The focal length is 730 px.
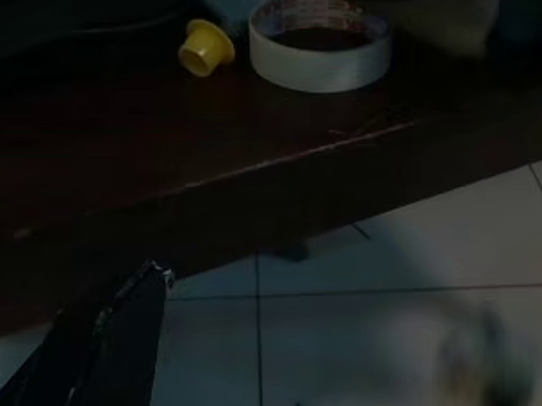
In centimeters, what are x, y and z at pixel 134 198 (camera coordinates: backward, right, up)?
(-35.3, -6.5, 0.2)

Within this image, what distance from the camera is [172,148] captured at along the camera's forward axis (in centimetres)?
38.2

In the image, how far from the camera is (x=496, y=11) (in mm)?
400

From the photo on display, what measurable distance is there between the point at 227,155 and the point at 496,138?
0.544 ft

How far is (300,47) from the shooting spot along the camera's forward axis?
0.445 m

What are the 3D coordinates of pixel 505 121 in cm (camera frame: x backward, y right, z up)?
(-41.5, 13.9, 4.8)

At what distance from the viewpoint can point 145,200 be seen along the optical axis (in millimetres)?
354

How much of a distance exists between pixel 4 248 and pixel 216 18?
0.665ft

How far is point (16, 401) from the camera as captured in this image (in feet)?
0.256

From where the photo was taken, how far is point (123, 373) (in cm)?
9.4

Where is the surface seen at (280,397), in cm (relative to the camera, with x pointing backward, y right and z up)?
(-107.5, 1.8, -29.0)

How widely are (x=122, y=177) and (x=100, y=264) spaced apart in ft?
0.152

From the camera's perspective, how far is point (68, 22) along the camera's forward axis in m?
0.421

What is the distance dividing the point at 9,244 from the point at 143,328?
25.5cm

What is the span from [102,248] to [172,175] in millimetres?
50

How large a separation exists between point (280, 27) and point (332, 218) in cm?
13.3

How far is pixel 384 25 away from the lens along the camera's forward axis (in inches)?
17.08

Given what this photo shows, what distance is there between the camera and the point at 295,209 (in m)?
0.401
